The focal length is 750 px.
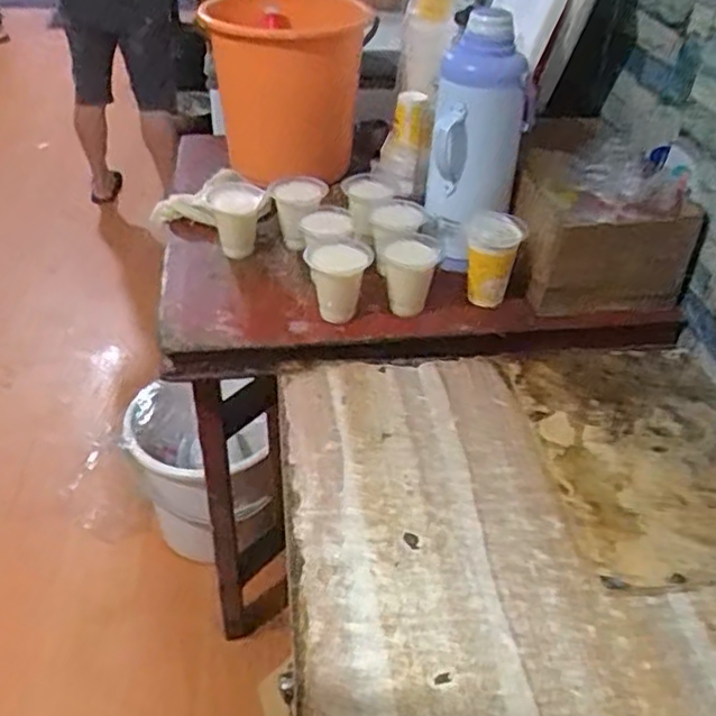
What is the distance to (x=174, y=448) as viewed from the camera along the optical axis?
1577mm

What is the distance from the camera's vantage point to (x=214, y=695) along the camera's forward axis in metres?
1.348

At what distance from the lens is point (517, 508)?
0.812m

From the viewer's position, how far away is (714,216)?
3.183 ft

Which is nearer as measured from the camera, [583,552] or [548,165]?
[583,552]

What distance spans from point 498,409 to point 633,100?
503 millimetres

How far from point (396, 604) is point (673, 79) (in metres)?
0.875

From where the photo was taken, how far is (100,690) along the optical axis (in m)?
1.341

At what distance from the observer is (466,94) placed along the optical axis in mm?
956

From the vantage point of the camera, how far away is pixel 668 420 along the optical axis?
92.0cm

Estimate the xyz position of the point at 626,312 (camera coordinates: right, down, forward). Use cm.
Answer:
(37.2, -6.3, 104.3)

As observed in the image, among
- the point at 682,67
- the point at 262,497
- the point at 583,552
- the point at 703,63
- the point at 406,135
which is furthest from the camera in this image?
the point at 262,497

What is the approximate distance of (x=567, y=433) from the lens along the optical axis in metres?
0.906

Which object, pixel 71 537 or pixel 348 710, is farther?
pixel 71 537

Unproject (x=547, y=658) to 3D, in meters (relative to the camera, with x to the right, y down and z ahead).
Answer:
(0.170, 0.270, 0.677)

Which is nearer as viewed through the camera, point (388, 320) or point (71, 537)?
point (388, 320)

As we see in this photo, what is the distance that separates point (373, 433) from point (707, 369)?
1.494 ft

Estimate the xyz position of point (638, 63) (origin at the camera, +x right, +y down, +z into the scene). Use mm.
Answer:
(430, -453, 1157)

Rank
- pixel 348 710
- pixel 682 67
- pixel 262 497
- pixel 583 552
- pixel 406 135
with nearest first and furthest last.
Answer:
pixel 348 710
pixel 583 552
pixel 682 67
pixel 406 135
pixel 262 497

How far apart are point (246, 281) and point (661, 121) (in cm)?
65.8

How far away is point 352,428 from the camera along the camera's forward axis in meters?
0.896

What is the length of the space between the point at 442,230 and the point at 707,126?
36.9 cm

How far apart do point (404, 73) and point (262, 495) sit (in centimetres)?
84.5
